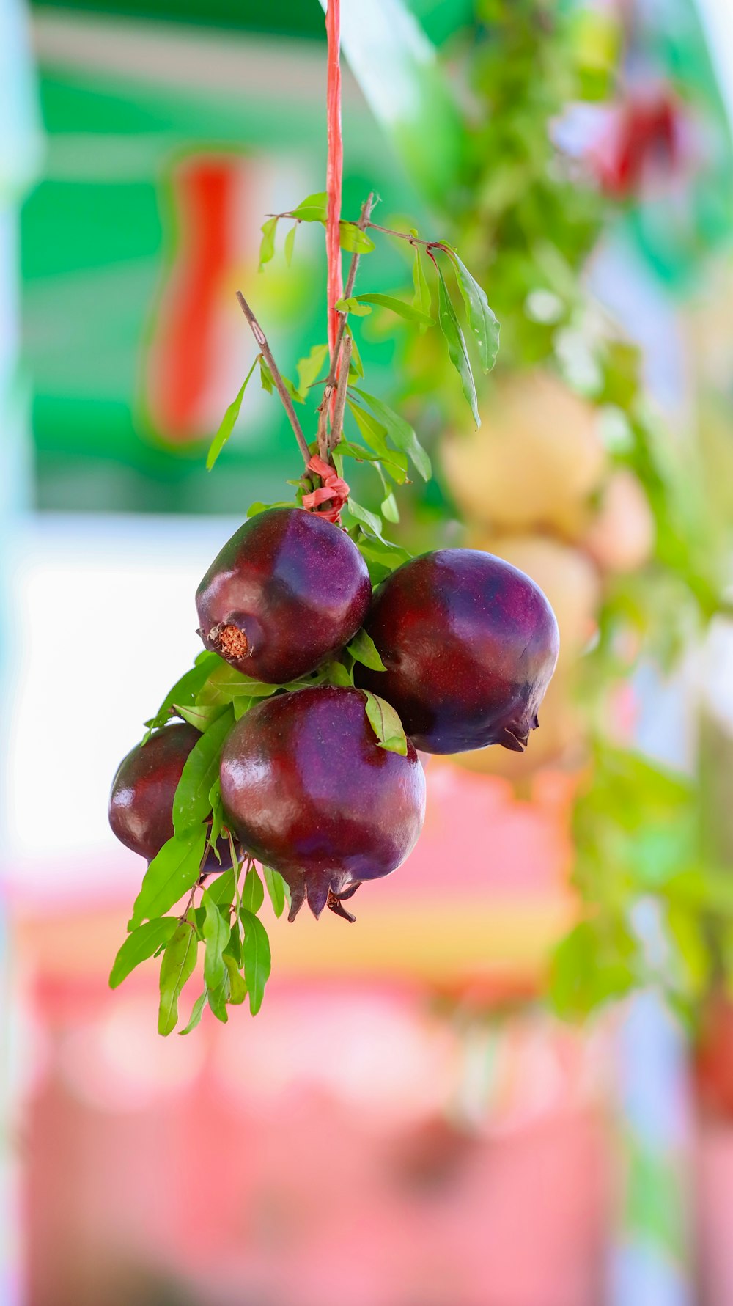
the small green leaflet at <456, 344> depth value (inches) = 27.3
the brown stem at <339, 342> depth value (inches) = 26.9
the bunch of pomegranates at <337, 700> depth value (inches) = 25.5
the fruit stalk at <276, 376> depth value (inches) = 26.5
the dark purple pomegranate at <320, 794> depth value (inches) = 24.8
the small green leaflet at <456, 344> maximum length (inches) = 2.6
